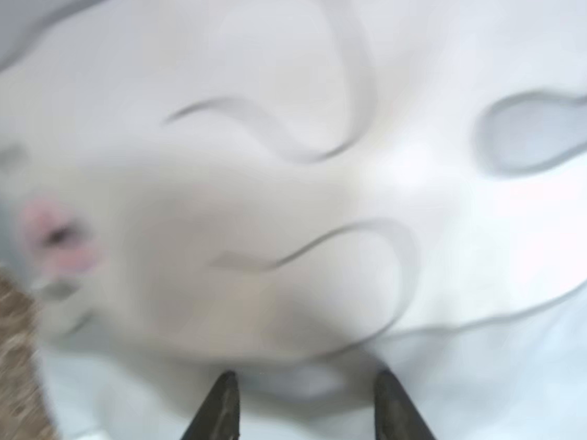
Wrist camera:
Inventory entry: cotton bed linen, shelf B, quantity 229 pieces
- Tell me the distance from the viewpoint to point (394, 196). Measure in centimetres.
= 8.8
- What's the z-distance of the point at (350, 99) from the camera (centimetres)?
= 8.1
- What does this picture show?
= A blurry close-up of pale fabric with curving grey lines and a small pink patch, with two dark gripper tips at the bottom edge.
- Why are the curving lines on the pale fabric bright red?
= The curving lines are grey, not bright red.
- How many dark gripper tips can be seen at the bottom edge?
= There are two dark gripper tips.
- What's the camera's distance to point (484, 286) (centimetres)?
= 9.3
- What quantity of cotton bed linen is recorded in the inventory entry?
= The recorded quantity is 229 pieces.
